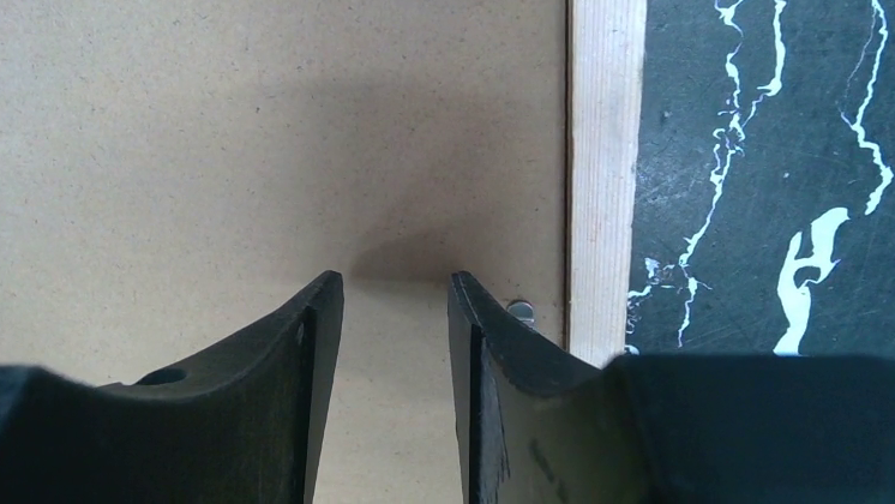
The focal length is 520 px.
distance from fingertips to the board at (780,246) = 4.3 inches
